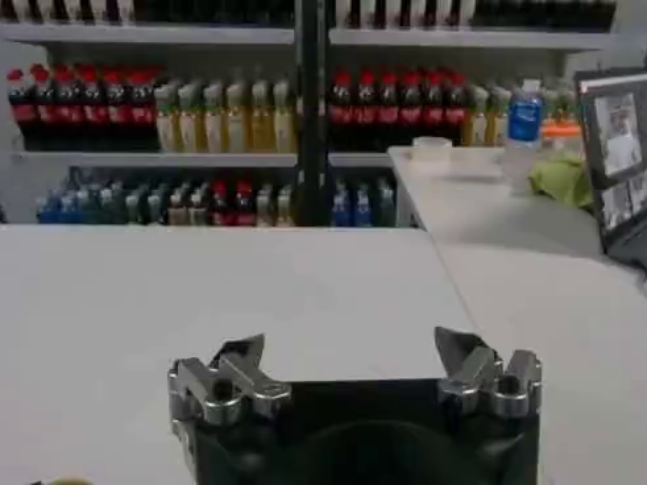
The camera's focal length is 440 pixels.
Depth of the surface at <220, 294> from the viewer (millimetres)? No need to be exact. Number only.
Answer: 510
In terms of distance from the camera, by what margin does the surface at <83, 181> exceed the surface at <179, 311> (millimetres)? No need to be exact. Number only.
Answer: 1173
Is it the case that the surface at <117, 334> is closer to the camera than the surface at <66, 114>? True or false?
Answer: True.
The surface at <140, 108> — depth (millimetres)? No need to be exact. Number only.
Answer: 1371
